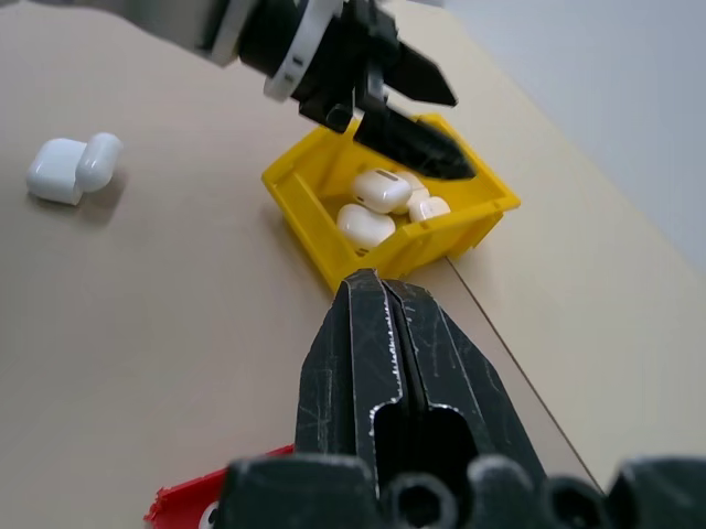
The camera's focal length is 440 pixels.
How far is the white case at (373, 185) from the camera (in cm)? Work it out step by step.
Physical size ≈ 4.8 cm
Edge pixels: (357, 176), (405, 204)
Size in the image = √((405 − 357)² + (204 − 176)²) = 56 px
Distance from the camera = focal length × physical size ÷ size in the image = 440 × 4.8 ÷ 56 = 37.7 cm
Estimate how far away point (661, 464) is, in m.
0.046
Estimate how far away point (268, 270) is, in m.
0.325
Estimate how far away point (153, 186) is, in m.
0.334
